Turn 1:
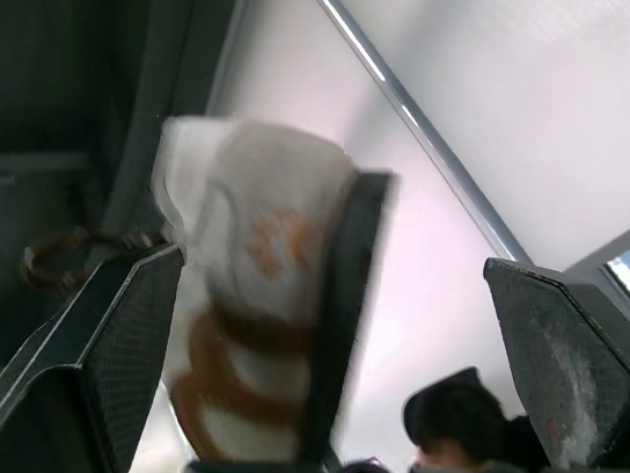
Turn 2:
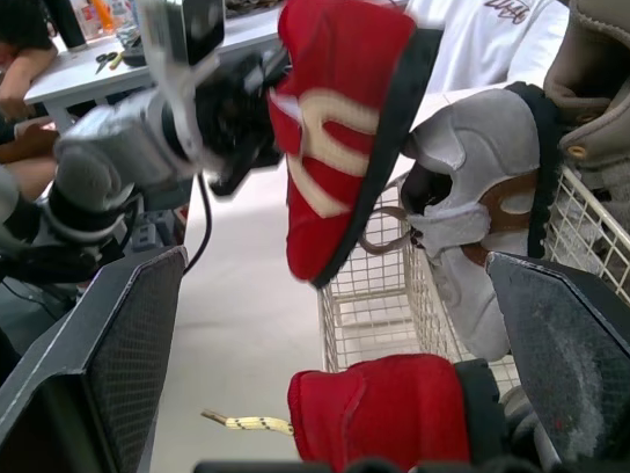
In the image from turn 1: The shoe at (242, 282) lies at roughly 10.9 cm from the camera.
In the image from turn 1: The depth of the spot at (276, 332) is 10.7 cm.
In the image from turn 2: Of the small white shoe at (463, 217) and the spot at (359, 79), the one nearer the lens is the spot at (359, 79).
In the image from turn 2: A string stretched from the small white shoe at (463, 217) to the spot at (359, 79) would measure 8.7 cm.
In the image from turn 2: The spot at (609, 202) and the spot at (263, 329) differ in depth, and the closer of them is the spot at (609, 202).
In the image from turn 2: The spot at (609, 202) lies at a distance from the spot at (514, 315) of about 14.7 cm.
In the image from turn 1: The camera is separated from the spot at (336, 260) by 10.7 cm.
